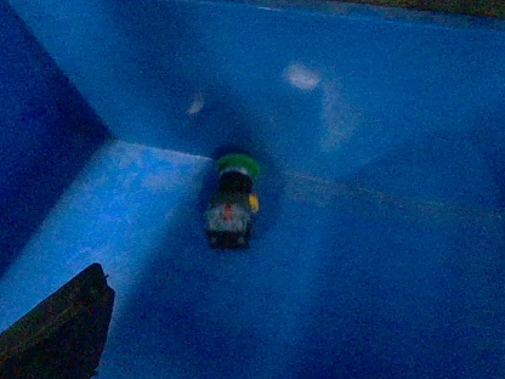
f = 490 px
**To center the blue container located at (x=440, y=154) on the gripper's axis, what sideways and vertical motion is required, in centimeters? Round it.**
12 cm to the right and 10 cm down

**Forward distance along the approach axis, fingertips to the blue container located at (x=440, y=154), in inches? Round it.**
10 in

